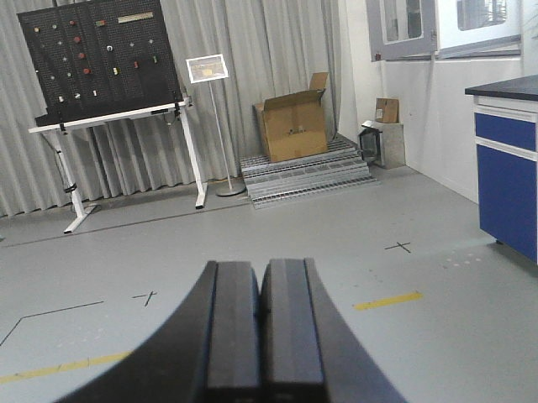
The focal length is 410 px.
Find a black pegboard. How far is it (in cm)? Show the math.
Location: (100, 51)
Edges: (34, 70), (169, 46)
Size in pixels = sqrt((169 - 34)^2 + (70 - 46)^2) = 137 px
True size: about 97.9 cm
Distance = focal length * true size / size in pixels = 410 * 97.9 / 137 = 293.0 cm
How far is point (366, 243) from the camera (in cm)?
225.4
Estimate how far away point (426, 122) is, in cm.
298.1
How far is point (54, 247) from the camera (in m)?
3.01
